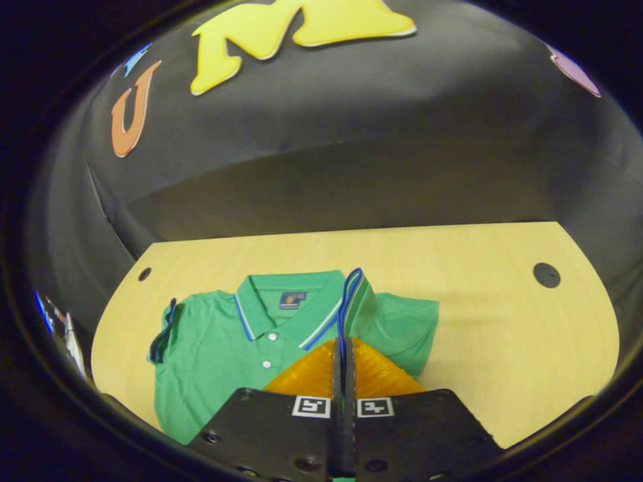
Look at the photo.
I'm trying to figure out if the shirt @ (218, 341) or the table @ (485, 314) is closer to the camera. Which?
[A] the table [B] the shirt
[A] the table

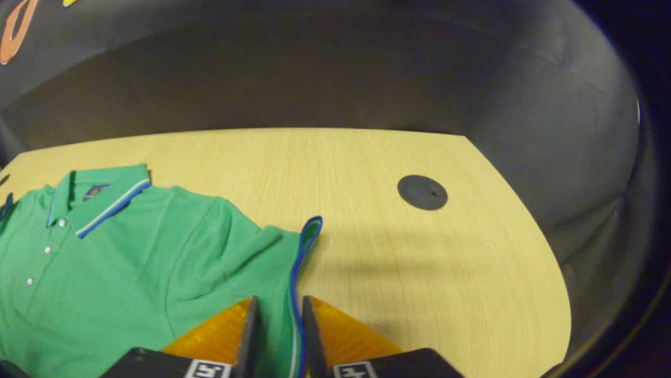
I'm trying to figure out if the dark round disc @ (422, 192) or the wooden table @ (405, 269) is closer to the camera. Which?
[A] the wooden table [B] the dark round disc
[A] the wooden table

